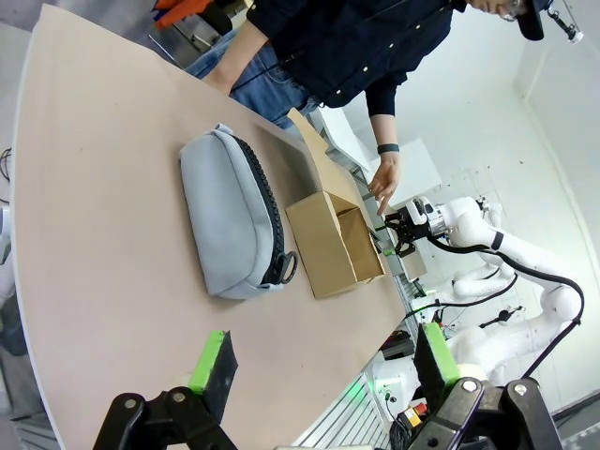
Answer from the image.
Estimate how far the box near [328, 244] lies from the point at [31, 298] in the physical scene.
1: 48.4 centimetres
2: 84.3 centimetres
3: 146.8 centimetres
1
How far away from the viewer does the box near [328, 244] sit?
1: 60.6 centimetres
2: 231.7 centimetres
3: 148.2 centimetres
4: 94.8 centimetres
1
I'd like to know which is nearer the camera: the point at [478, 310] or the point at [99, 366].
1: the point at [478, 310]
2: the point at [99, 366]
2
